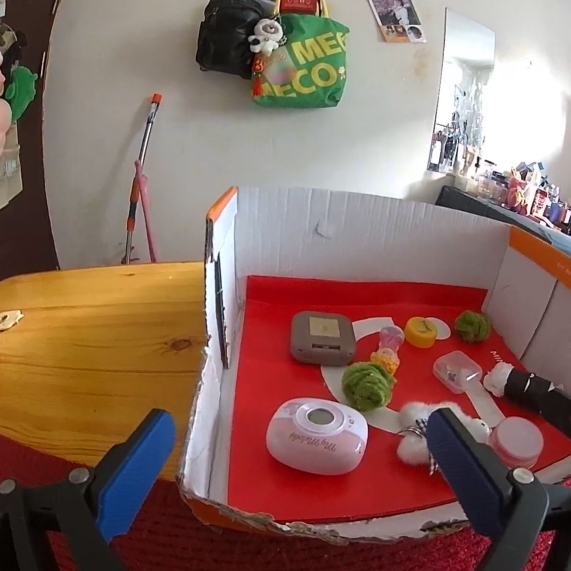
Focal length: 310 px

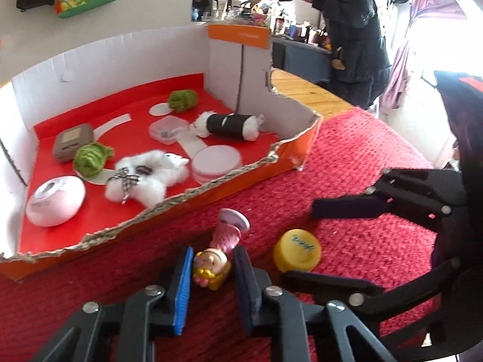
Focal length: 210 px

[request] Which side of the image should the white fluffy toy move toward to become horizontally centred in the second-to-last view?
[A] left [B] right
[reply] [A] left
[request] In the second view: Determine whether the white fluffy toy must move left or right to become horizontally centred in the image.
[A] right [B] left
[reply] [A] right
